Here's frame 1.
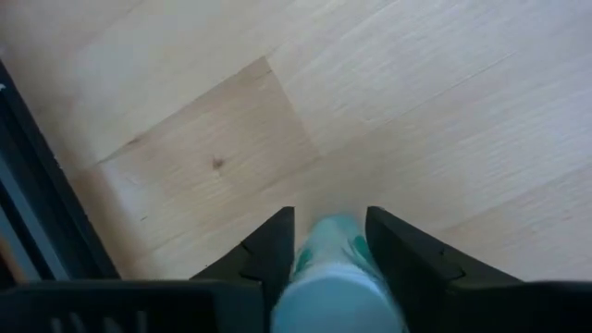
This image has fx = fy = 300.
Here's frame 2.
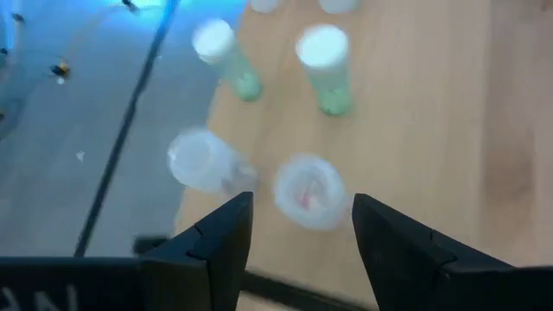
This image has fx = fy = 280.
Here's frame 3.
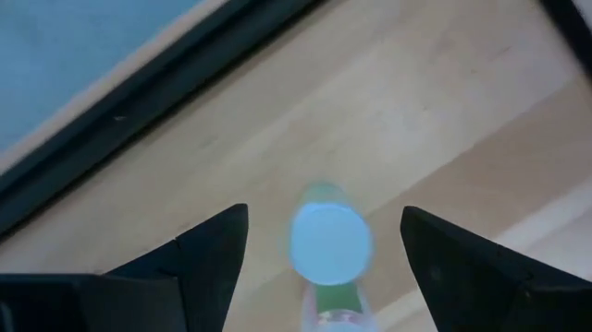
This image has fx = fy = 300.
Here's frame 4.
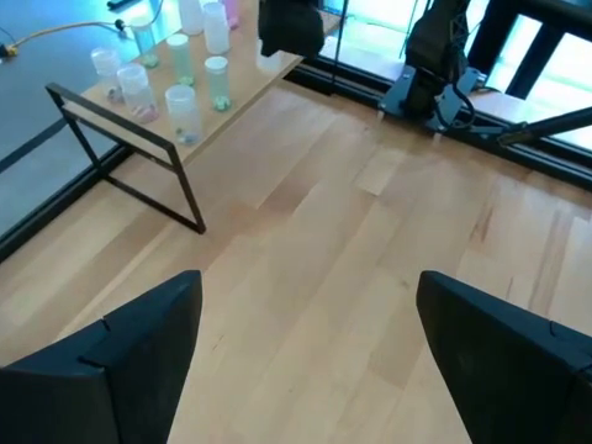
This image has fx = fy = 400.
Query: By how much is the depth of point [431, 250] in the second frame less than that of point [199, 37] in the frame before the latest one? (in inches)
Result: 2.7 inches
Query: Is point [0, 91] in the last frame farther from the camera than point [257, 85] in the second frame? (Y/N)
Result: Y
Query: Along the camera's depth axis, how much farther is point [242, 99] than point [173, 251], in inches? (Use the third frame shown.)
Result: ~3.2 inches
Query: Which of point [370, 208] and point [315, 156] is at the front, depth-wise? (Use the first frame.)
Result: Point [370, 208]
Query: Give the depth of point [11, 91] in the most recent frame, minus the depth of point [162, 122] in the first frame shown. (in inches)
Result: 78.2 inches
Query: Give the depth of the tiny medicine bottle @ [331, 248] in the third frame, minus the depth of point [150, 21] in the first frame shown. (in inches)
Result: -1.4 inches
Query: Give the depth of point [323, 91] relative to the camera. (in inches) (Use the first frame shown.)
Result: ~4.7 inches
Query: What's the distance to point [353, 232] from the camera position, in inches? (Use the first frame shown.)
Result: ~4.1 inches
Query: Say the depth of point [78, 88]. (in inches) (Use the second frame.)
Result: ~74.5 inches
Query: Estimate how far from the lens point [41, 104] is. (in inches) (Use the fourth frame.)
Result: ~81.3 inches
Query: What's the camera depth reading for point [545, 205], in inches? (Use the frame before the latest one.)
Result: ~5.9 inches
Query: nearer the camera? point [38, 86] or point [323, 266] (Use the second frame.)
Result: Point [323, 266]
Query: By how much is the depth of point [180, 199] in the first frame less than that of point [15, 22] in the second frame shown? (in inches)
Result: 88.8 inches
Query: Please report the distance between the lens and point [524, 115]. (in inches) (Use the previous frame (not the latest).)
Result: ~5.8 inches
